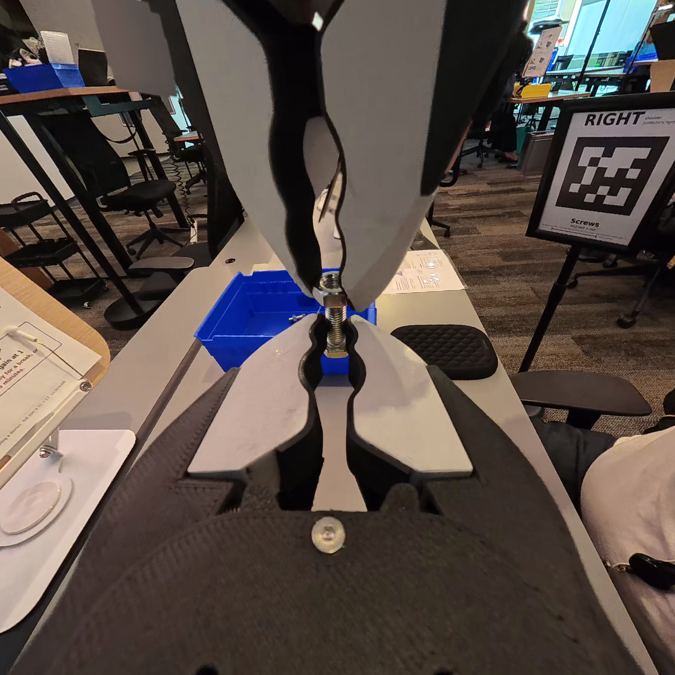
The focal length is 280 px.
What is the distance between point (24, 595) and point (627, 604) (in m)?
0.663

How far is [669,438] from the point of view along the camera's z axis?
0.339 m

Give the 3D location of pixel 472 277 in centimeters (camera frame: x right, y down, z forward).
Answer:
(93.4, -41.3, 196.2)

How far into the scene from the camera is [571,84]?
394.6 centimetres

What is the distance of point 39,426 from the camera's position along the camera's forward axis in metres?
0.303

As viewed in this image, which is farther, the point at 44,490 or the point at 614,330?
the point at 614,330

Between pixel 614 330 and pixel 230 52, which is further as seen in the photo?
pixel 614 330

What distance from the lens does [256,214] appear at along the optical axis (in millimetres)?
101

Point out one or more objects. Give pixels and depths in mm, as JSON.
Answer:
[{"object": "silver hexagonal steel nut", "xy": [330, 283], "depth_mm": 120}, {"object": "threaded silver steel bolt", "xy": [333, 329], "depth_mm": 134}, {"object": "pale grey table", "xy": [160, 368], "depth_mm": 557}, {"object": "open blue plastic bin", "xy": [255, 321], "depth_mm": 637}]

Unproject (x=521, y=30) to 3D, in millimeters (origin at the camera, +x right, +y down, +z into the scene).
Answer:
(42, -71, 65)

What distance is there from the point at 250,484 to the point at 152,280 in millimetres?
1594

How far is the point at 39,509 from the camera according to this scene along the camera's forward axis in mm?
364

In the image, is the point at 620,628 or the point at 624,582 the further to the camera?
the point at 624,582

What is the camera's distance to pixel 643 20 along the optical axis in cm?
403.2

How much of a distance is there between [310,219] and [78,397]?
386 millimetres

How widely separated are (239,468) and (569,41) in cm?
749.5

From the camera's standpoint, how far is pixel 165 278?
1355 mm

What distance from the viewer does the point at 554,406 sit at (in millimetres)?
545
